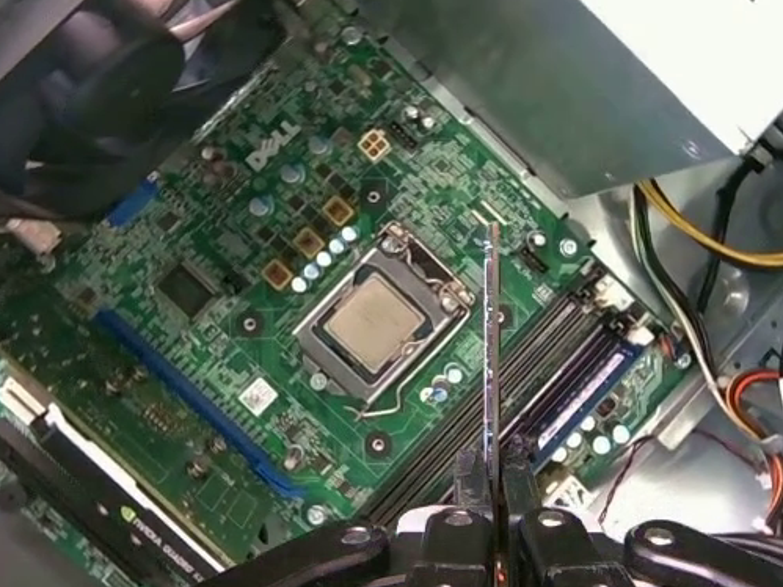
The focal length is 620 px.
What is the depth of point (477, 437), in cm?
26.6
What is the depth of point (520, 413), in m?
0.265
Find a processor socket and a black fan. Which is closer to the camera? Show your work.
Processor socket: at (396, 309), depth ≈ 26.2 cm
Black fan: at (77, 91), depth ≈ 15.2 cm
Comparison: 15.2 < 26.2
Closer: black fan
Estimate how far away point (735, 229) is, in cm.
29.3
